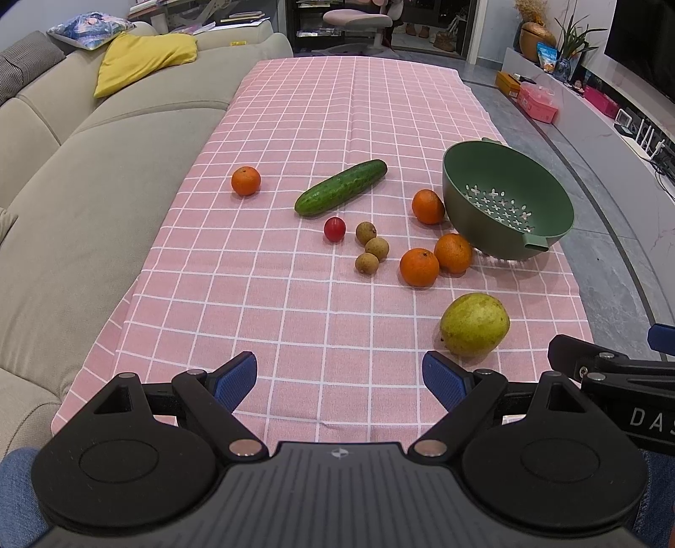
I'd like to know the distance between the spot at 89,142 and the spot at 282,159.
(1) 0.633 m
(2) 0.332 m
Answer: 1
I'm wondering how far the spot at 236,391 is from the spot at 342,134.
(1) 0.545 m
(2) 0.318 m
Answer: 1
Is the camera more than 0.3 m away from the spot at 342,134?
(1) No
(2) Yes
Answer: 2
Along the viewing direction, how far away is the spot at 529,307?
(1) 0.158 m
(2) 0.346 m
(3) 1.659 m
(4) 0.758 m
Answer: 2
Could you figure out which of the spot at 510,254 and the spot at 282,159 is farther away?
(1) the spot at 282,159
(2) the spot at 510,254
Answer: 1
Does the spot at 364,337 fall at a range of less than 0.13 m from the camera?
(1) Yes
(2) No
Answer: 2
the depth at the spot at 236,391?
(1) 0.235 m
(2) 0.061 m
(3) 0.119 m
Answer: 3
